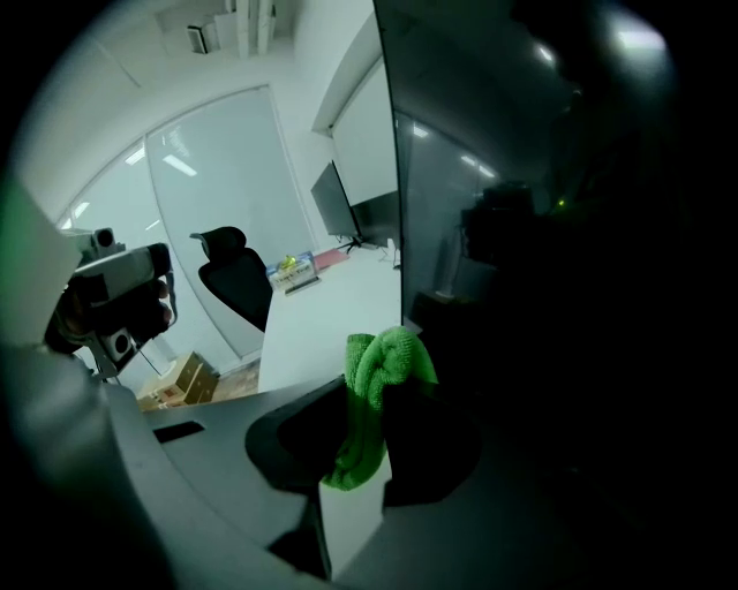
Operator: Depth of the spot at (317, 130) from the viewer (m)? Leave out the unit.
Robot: 1.162
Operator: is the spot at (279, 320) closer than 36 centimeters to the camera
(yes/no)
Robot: No.
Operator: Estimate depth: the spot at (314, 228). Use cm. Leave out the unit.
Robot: 147.3
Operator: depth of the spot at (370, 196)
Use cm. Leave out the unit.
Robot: 114.9
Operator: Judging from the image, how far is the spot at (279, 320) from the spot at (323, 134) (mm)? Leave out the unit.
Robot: 1600
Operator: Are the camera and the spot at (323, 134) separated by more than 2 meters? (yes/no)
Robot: No.
